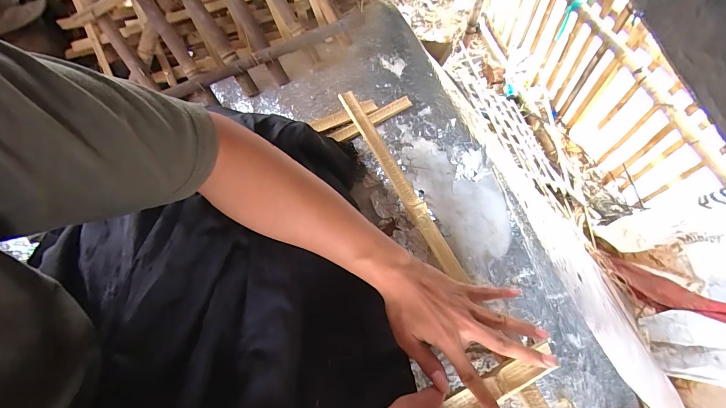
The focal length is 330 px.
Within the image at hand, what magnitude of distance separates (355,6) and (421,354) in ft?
2.540

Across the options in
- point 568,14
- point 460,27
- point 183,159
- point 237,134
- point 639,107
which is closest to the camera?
point 183,159

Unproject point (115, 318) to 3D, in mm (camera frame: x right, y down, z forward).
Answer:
(-237, 110, 317)

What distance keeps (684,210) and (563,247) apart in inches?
14.20

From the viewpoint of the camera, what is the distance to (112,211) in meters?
0.288

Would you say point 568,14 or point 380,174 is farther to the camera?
point 568,14

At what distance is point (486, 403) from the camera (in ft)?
1.079

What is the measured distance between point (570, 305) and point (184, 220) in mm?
551

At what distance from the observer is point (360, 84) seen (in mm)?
676

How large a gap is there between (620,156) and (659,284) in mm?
534

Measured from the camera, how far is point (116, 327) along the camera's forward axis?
1.025ft

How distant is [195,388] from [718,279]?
39.88 inches

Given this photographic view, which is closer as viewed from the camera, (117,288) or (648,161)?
(117,288)

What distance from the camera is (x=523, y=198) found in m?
0.691

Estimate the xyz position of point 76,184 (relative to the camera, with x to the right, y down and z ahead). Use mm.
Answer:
(-193, -13, 223)

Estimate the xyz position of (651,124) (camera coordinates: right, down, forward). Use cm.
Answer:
(92.0, -25.4, 105.3)

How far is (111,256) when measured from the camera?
34.5cm

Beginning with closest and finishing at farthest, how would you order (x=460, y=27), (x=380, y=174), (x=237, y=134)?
(x=237, y=134)
(x=380, y=174)
(x=460, y=27)

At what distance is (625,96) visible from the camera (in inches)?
43.41

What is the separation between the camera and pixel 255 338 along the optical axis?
32.4 cm

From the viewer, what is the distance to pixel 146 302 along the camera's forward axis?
32.0 centimetres

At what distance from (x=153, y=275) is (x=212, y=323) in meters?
0.076
